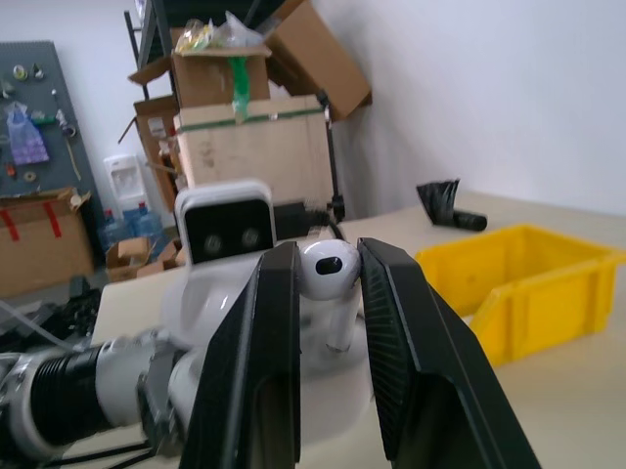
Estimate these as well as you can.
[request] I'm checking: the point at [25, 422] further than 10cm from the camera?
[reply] yes
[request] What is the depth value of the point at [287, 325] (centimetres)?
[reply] 6.4cm
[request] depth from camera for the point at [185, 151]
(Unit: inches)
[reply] 39.3in
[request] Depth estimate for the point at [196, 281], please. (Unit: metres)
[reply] 0.181m
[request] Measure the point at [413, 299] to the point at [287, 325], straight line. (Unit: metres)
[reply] 0.023m
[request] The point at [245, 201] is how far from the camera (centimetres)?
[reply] 18.6cm
